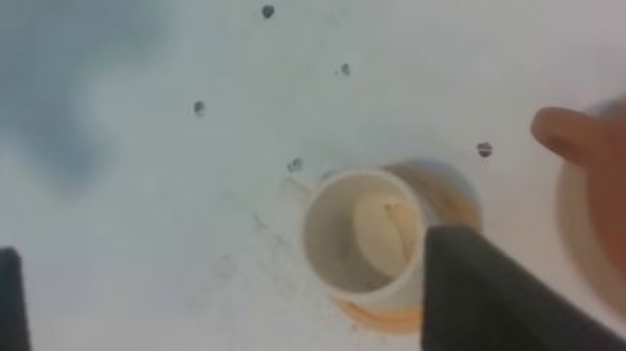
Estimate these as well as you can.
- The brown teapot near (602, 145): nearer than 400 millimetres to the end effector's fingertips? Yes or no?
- yes
